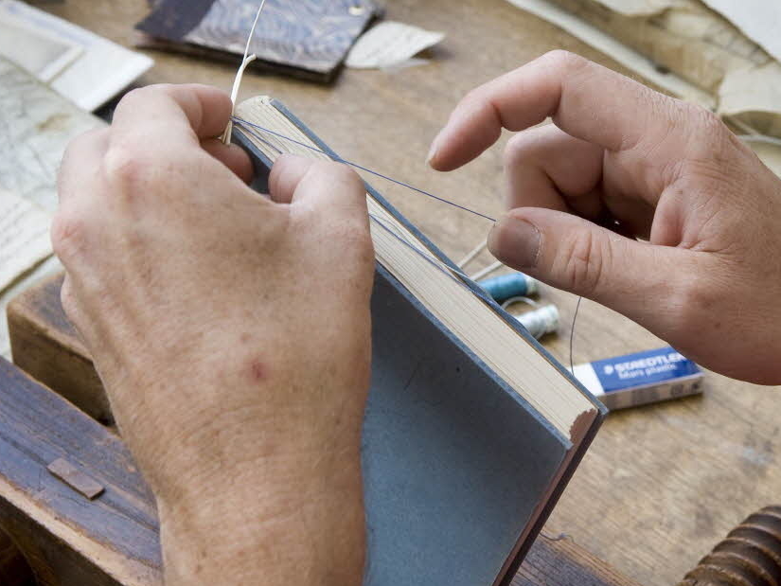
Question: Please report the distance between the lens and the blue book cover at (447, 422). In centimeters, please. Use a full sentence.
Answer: In this image, the depth of the blue book cover at (447, 422) is roughly 69.8 cm.

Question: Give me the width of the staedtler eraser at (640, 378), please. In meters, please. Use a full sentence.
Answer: Edge to edge, the staedtler eraser at (640, 378) spans 0.024 m.

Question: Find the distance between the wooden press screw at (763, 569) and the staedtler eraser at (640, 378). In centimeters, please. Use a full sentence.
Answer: The actual distance between the wooden press screw at (763, 569) and the staedtler eraser at (640, 378) is close to 16.0 cm.

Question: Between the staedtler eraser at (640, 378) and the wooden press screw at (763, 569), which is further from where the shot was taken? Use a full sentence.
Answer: Checking the wooden press screw at (763, 569) against the staedtler eraser at (640, 378), the farther from the camera turns out to be the staedtler eraser.

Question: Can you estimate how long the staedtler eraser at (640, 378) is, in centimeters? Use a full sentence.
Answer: The longest visible dimension of the staedtler eraser at (640, 378) is 5.9 cm.

